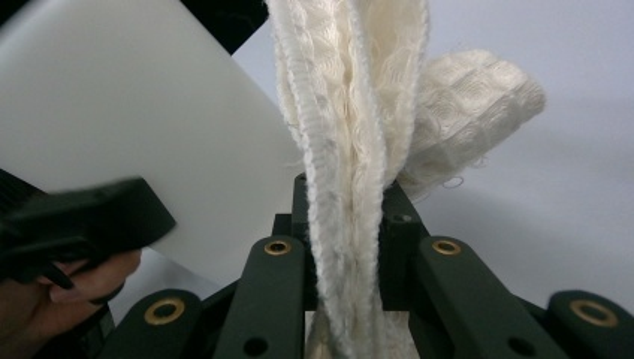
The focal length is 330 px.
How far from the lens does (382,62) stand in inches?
3.50

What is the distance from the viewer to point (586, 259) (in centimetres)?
12.5

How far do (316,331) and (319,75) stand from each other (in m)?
0.061

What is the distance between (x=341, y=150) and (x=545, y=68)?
0.175m

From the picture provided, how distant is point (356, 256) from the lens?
7.6 centimetres

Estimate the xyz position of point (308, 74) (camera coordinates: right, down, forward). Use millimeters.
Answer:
(-2, -26, 80)

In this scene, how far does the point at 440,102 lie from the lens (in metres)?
0.100

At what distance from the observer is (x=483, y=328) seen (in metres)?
0.050

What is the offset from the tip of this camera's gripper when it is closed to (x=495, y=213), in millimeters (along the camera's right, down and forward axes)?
(76, 10, 42)

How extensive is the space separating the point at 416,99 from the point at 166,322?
75 mm

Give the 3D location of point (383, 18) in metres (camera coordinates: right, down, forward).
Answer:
(0.018, -0.044, 0.089)

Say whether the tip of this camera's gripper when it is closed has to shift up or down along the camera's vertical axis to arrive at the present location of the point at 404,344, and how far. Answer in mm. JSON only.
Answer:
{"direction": "down", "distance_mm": 35}

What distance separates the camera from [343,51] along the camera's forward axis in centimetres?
8.4

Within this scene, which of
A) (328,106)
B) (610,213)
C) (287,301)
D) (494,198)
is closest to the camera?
(287,301)

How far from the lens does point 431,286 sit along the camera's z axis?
0.064m

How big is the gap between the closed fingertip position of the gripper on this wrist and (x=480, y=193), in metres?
0.091

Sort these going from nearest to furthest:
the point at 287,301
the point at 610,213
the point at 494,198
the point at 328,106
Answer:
the point at 287,301, the point at 328,106, the point at 610,213, the point at 494,198

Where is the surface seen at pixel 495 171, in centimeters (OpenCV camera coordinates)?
(9.2, -0.4, 16.6)

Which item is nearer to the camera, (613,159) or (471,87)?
(471,87)

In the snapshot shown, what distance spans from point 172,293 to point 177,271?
0.234m

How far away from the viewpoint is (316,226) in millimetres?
73

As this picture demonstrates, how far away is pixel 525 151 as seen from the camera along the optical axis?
164mm

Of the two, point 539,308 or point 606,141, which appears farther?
point 606,141

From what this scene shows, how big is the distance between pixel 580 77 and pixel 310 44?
168mm

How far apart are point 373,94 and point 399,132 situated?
0.013 meters

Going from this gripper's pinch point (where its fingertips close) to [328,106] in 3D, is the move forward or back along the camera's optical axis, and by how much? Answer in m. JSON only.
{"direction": "back", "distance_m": 0.033}
